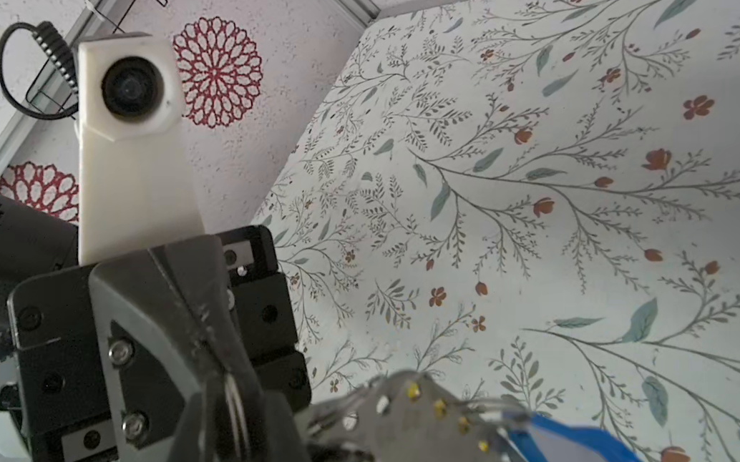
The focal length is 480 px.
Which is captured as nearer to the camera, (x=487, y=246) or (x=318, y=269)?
(x=487, y=246)

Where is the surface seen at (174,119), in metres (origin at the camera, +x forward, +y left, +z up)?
(0.160, 0.070, 0.037)

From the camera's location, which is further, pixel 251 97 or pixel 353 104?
pixel 251 97

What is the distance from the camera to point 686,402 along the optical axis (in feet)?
1.014

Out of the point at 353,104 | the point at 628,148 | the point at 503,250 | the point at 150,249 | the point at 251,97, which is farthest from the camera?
the point at 251,97

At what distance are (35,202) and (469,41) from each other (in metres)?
0.630

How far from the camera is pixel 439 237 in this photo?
471 millimetres

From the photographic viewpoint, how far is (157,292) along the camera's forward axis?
0.125 metres

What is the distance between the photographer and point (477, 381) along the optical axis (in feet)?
1.264

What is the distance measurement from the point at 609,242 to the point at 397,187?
21.7cm

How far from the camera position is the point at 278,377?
0.186 metres

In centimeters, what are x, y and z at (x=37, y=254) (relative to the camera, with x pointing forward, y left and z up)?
(20.3, 15.7, -1.3)

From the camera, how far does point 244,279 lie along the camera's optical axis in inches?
7.60

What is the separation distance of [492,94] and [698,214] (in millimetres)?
212

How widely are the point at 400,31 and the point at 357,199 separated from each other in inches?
10.63

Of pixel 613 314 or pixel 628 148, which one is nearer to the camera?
pixel 613 314

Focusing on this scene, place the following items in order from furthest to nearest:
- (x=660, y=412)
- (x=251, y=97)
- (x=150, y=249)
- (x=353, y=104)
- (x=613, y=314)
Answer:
(x=251, y=97) > (x=353, y=104) > (x=613, y=314) > (x=660, y=412) > (x=150, y=249)

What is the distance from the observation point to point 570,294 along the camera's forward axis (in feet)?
1.219

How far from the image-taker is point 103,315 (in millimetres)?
131

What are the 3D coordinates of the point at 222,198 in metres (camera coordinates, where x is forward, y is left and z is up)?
(0.785, 0.249, 0.049)

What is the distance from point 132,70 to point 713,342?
31.5 cm

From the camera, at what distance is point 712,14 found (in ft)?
1.295

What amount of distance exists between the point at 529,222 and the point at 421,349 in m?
0.125
